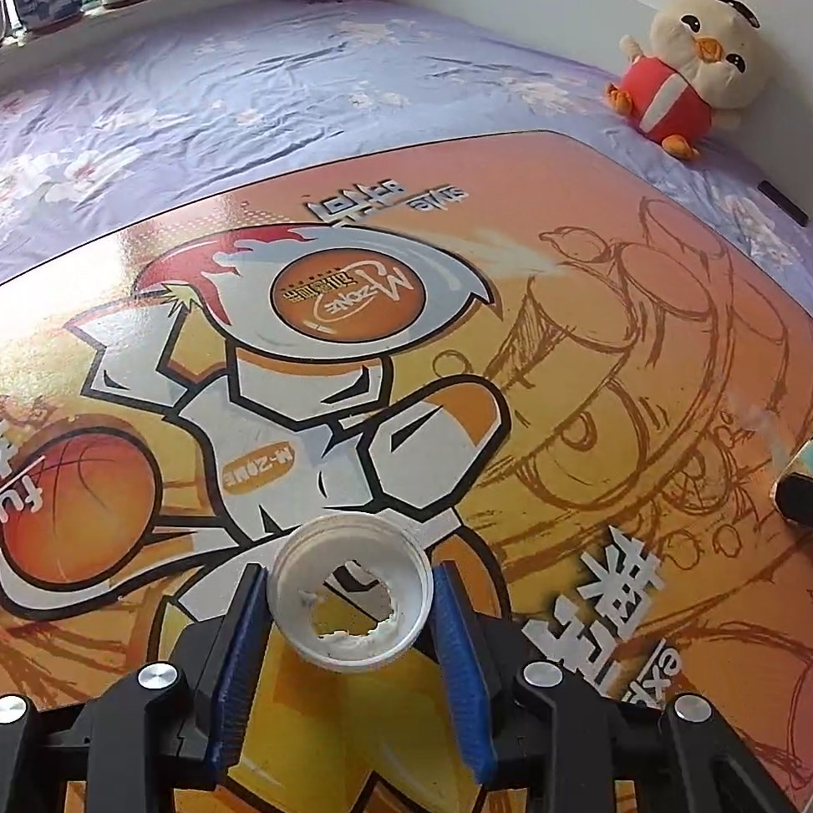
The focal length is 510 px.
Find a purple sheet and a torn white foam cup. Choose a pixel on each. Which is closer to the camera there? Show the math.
Purple sheet: pixel (189, 109), depth ~ 83.8 cm
Torn white foam cup: pixel (328, 543), depth ~ 12.4 cm
Depths: 12.4 < 83.8
Closer: torn white foam cup
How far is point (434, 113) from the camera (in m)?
0.860
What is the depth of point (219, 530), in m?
0.143
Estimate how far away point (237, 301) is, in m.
0.196
